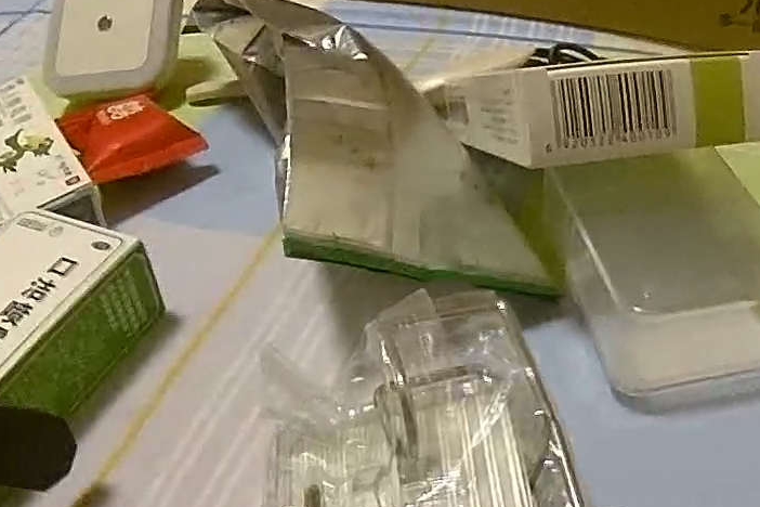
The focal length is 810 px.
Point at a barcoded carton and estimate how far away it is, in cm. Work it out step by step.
Position in the image: (618, 107)
Edges: (604, 59), (610, 159)
Size in the image = √((610 − 604)² + (159 − 59)²) = 100 px
Actual size ≈ 2.5 cm
Distance from the camera = focal length × actual size ÷ size in the image = 810 × 2.5 ÷ 100 = 20.2 cm
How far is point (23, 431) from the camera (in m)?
0.154
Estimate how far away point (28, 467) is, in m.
0.156
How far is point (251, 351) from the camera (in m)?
0.230
